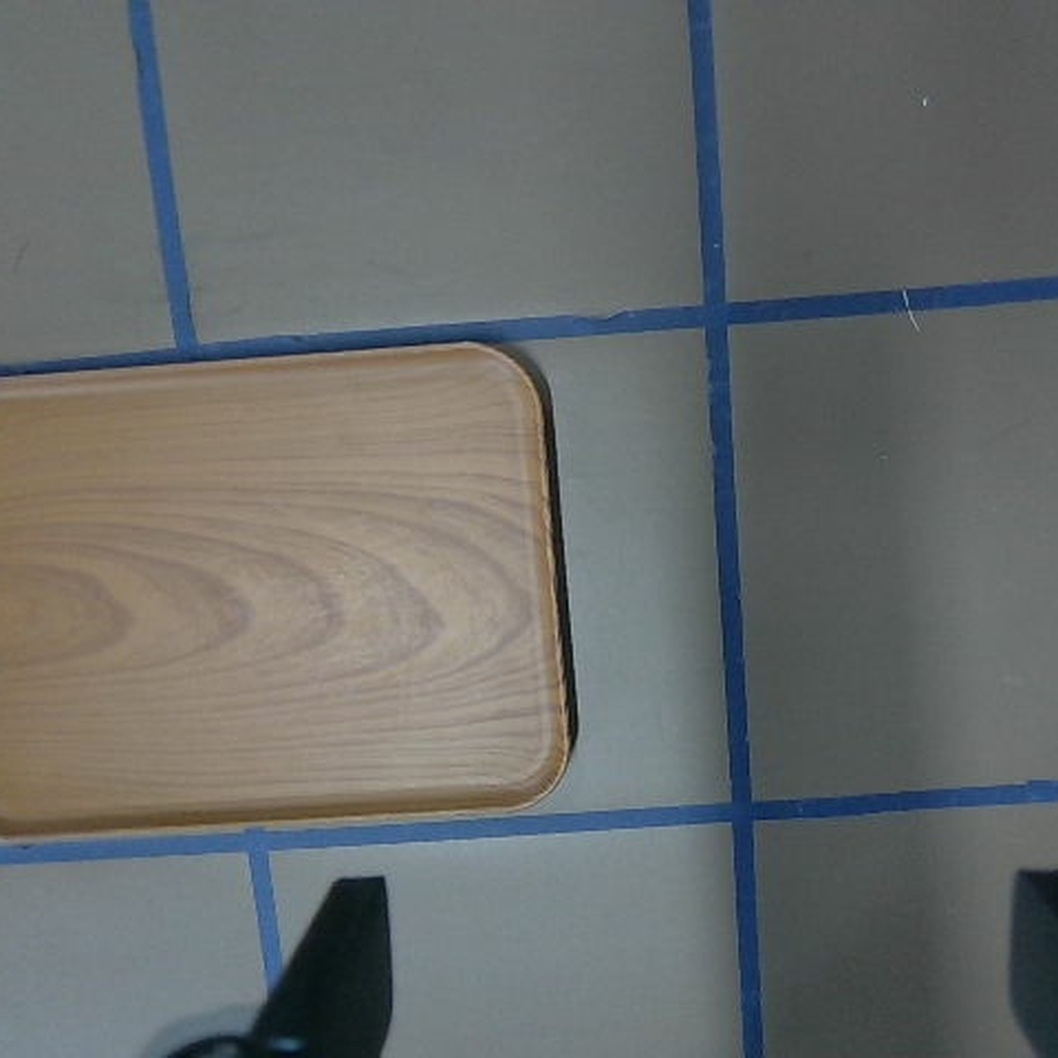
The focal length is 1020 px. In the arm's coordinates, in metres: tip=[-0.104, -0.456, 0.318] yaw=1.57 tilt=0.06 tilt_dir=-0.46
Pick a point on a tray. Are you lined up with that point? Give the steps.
Tray: pixel (239, 589)
Going straight down, the gripper lands at: (659, 544)
Error right in the image ~ -0.200 m
Error up in the image ~ -0.021 m
Image right, in the arm's axes = (cos(yaw), sin(yaw)) = (cos(1.57), sin(1.57)) = (0.001, 1.000)
Image up, in the arm's axes = (-sin(yaw), cos(yaw)) = (-1.000, 0.001)
Move = error right * image right + error up * image up = -0.200 * (0.001, 1.000) + (-0.021) * (-1.000, 0.001) = (0.021, -0.200) m
New position = tip + move = (-0.104, -0.456) + (0.021, -0.200) = (-0.083, -0.656) m
Distance to move = sqrt(0.021**2 + (-0.200)**2) = 0.201 m
Lined up (within 0.02 m)? 0.201 >= 0.02, so no
